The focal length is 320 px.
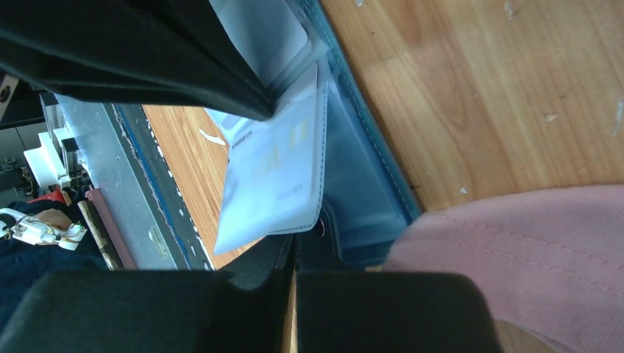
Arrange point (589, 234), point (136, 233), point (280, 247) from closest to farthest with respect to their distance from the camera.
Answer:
point (589, 234) → point (280, 247) → point (136, 233)

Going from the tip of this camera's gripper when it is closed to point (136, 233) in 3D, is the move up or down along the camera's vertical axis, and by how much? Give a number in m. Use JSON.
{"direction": "down", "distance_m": 0.079}

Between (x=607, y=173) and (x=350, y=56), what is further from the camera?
(x=350, y=56)

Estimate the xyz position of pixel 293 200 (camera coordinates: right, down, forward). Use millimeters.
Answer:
(-6, 9, 114)

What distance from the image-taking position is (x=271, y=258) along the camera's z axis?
88 mm

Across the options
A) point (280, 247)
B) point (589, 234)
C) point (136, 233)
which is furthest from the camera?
point (136, 233)

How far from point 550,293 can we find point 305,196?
7.2cm

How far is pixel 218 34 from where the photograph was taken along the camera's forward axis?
0.337ft

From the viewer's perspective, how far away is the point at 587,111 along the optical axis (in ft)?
0.23

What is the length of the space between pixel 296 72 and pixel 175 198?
0.24 meters

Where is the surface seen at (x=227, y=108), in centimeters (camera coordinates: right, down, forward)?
(-3.3, -2.7, 12.8)

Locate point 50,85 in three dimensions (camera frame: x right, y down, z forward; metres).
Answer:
(-0.084, -0.029, 0.102)

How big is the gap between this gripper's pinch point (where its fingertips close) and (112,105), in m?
0.32

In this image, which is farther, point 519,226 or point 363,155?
point 363,155

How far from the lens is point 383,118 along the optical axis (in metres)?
0.11

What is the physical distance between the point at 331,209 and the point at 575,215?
3.22 inches

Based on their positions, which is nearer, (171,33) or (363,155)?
(171,33)

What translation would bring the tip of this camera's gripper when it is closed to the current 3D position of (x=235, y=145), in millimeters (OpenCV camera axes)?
(-32, -35, 14)

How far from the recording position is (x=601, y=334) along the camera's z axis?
2.93 inches

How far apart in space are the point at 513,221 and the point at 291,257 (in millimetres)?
61

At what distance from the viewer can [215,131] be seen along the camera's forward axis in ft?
0.67

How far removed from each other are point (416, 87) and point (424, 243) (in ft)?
0.16

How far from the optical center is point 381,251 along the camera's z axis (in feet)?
0.41

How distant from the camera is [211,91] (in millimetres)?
107

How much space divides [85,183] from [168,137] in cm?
76.8

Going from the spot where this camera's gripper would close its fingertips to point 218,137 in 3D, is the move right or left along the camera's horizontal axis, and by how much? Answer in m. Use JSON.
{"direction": "left", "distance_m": 0.052}

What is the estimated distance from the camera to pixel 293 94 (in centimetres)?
12.7
